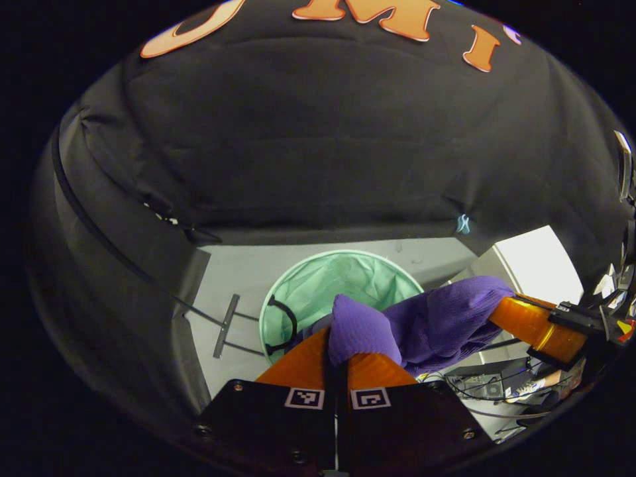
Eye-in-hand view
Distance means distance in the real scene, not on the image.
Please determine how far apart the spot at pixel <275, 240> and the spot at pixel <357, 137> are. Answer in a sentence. I'd say 0.307m.
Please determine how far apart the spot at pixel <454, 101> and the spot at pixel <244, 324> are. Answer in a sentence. I'd say 0.641m.
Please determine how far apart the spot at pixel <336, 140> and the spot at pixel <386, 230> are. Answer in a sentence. I'd say 0.292m.
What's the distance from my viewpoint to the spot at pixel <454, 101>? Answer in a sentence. It's 0.247m away.
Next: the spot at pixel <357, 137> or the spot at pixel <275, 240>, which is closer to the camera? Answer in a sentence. The spot at pixel <357, 137> is nearer the lens.
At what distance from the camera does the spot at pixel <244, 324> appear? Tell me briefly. Looks like 0.375m.
